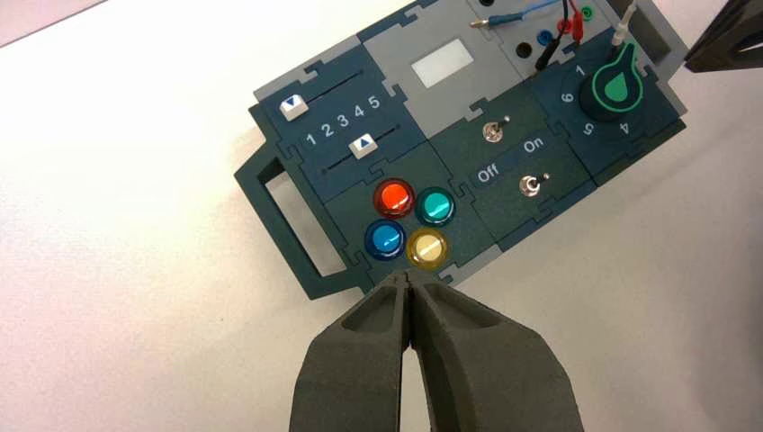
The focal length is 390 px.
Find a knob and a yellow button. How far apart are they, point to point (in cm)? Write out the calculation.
Knob: at (616, 85), depth ≈ 30.9 cm
Yellow button: at (427, 249), depth ≈ 29.9 cm
Difference across the image ≈ 20.1 cm
Depth difference = 30.9 - 29.9 = 1.0 cm
Distance = sqrt(difference across the image^2 + depth difference^2) = sqrt(20.1^2 + 1.0^2) = 20.1 cm
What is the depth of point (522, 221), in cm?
31.3
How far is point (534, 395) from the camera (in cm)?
6.9
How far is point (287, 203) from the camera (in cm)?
38.6
